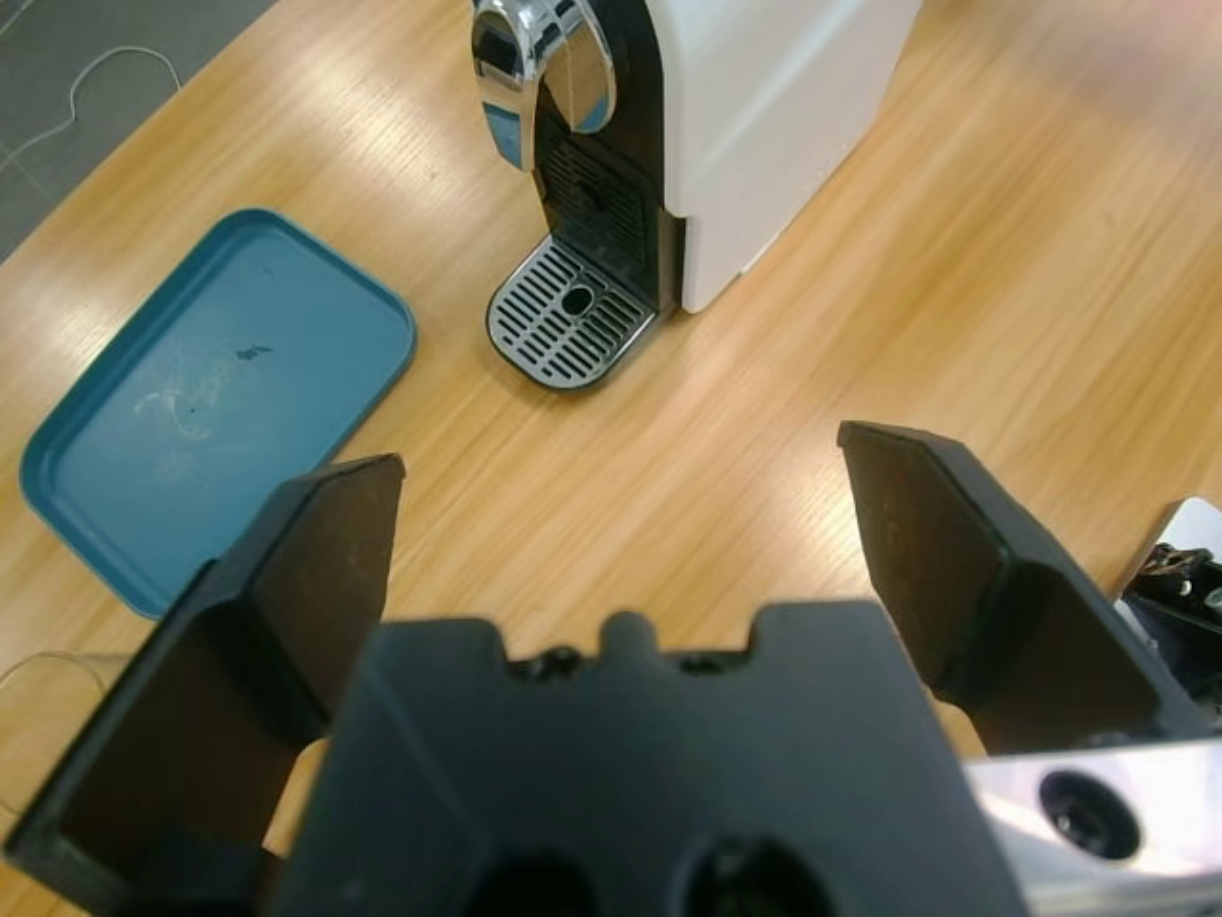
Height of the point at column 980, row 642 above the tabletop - 23.6 cm
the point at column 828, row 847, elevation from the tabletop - 27.7 cm
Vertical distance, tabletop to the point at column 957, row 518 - 23.6 cm
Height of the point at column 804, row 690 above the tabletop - 26.8 cm
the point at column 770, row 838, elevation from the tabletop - 27.6 cm
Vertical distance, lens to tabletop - 32.2 cm
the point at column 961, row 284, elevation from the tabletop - 0.0 cm
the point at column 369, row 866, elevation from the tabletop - 27.8 cm
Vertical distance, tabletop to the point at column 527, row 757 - 27.3 cm
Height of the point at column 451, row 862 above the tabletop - 27.8 cm
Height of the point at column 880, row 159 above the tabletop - 0.0 cm
